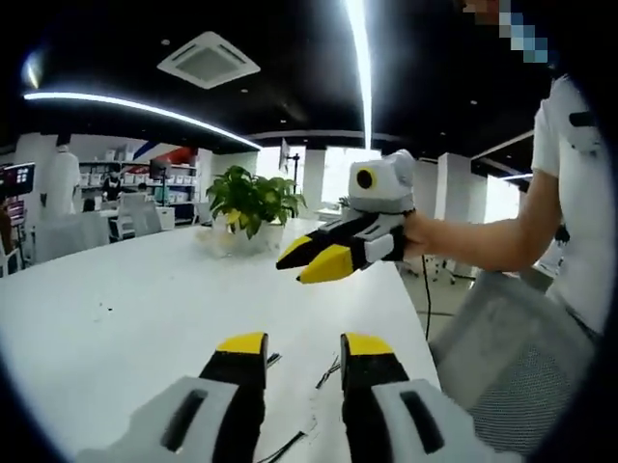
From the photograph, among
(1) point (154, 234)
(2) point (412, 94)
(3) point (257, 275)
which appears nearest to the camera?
(3) point (257, 275)

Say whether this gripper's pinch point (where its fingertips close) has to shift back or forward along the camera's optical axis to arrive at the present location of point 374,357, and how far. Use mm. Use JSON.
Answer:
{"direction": "back", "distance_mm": 48}

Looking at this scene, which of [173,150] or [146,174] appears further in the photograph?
[173,150]

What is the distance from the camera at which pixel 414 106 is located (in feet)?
8.683

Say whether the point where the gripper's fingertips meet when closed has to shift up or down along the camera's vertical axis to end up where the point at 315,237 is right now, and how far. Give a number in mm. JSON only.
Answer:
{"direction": "up", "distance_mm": 52}

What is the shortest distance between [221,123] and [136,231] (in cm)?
383.2

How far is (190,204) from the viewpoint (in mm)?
5383

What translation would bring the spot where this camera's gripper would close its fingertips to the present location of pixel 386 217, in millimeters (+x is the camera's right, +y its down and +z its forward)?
(97, -76, 99)

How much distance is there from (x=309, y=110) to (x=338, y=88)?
1.173 metres

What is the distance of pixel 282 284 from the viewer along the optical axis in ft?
1.721

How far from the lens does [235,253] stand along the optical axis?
2.432ft

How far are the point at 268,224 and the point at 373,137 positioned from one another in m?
5.002

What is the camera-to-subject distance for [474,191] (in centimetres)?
377.2

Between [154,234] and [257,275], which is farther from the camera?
[154,234]

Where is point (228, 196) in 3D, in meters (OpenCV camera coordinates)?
(-0.281, -0.157, 0.691)

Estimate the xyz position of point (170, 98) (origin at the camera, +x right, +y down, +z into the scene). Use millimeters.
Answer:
(-2534, -2634, 2477)

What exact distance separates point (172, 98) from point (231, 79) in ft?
5.331

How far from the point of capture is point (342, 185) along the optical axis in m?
5.429

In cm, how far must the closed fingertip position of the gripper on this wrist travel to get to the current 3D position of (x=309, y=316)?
28.0

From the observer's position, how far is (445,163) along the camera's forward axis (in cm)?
400.9

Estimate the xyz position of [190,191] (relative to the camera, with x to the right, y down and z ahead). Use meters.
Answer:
(-3.513, -1.468, 5.394)

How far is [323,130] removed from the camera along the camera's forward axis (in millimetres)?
4919

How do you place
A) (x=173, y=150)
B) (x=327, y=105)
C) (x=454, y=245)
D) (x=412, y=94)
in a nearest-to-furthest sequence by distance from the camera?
(x=454, y=245) < (x=412, y=94) < (x=327, y=105) < (x=173, y=150)

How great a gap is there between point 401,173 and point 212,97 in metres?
4.131

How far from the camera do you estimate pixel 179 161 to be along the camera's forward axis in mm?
4979

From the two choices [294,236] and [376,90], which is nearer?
[294,236]

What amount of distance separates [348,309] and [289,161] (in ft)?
8.054
